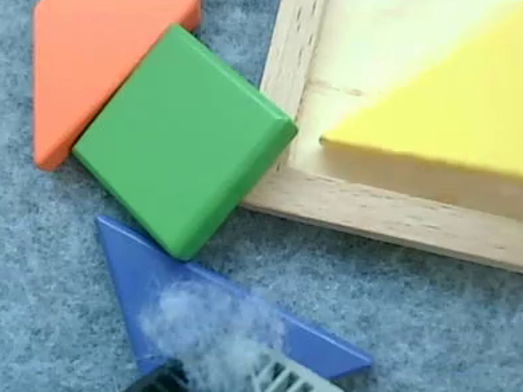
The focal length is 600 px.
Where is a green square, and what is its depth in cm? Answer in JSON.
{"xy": [186, 137], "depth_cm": 11.9}
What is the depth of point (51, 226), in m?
0.133
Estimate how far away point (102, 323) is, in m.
0.131
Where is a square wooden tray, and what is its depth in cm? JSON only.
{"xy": [359, 14], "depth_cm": 13.2}
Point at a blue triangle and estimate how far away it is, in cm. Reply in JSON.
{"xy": [141, 265], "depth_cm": 12.4}
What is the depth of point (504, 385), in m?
0.128
